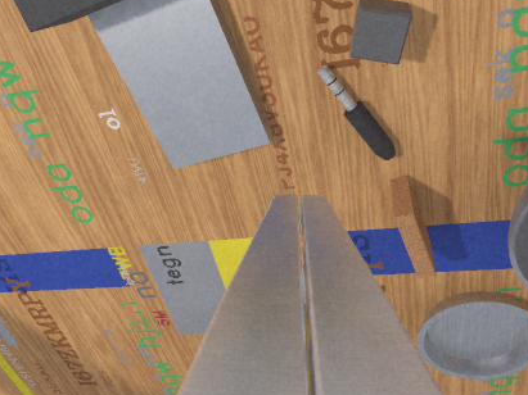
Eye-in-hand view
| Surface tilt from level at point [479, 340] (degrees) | 0 |
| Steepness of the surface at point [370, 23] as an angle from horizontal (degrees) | 0 |
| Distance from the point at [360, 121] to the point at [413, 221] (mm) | 63 |
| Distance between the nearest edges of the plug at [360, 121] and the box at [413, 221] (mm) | 19 |
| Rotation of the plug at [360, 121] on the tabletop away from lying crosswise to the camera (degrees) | 49 |
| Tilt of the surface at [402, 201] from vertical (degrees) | 0 |
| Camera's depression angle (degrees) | 53 |
